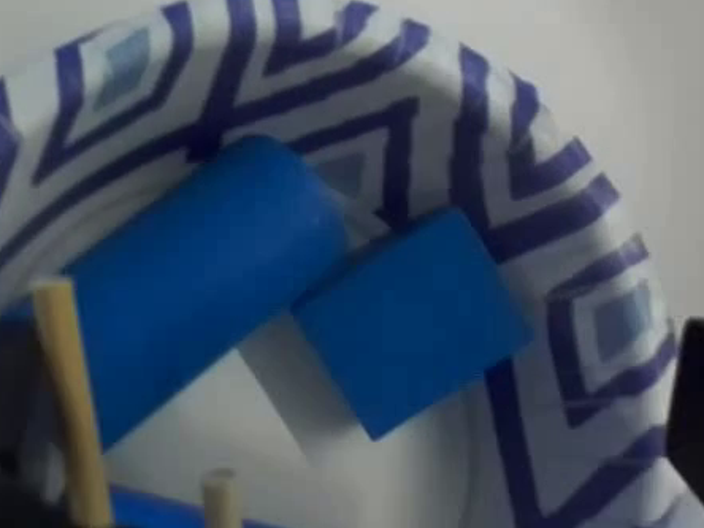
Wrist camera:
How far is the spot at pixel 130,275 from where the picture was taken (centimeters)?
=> The camera is 19.8 cm from the spot at pixel 130,275.
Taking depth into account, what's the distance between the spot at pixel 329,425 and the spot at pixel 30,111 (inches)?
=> Just about 3.7 in.
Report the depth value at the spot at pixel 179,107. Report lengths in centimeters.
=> Estimated at 19.7 cm.
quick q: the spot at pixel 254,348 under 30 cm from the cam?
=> yes
